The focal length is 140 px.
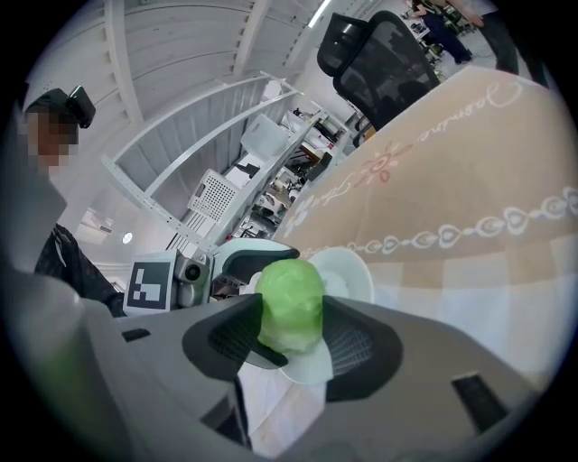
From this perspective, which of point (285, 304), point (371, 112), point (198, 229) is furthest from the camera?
point (198, 229)

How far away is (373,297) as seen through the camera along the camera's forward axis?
0.09 metres

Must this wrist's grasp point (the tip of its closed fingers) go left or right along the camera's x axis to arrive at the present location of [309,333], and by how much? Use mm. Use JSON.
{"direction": "right", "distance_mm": 24}

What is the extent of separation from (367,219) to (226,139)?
3.891ft

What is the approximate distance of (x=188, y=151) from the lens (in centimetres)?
61.3

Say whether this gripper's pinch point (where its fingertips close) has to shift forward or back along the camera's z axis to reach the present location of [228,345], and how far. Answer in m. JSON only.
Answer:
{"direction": "back", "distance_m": 0.044}

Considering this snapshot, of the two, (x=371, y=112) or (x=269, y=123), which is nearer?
(x=371, y=112)

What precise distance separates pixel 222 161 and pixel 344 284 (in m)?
1.37

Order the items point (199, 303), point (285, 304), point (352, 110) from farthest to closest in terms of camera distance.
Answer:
1. point (352, 110)
2. point (199, 303)
3. point (285, 304)

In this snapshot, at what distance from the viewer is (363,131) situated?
79.9 cm

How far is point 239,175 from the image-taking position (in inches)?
145.25

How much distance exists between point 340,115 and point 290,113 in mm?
3650

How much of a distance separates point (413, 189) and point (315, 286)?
145 millimetres

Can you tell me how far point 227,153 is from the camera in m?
1.09

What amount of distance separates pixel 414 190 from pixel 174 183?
1029 mm

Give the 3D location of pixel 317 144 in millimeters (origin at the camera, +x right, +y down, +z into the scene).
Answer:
(408, -1237, 1832)

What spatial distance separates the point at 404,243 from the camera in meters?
0.10

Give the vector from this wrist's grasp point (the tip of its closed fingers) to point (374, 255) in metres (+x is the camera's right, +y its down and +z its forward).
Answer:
(0.090, -0.025, 0.015)

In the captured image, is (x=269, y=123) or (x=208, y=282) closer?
(x=208, y=282)

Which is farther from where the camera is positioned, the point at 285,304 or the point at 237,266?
the point at 237,266

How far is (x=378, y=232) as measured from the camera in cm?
13.2

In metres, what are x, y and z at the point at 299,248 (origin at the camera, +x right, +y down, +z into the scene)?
(0.020, 0.047, 0.296)

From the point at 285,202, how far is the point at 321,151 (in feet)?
8.05

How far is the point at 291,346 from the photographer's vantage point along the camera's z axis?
0.10m

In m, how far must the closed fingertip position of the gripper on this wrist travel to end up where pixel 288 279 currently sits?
0.01

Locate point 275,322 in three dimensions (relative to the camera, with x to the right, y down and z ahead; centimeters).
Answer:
(-1.2, 8.2, 10.2)

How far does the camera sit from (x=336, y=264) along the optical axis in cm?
15.2
